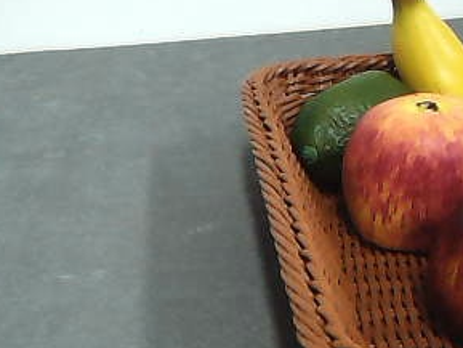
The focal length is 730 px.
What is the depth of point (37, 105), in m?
0.590
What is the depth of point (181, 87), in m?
0.604
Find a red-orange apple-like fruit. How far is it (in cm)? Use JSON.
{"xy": [423, 148], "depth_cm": 31.4}
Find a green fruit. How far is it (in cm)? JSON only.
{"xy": [327, 119], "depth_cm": 38.2}
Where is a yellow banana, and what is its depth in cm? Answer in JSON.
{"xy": [434, 60], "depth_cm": 39.2}
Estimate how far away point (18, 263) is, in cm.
38.8
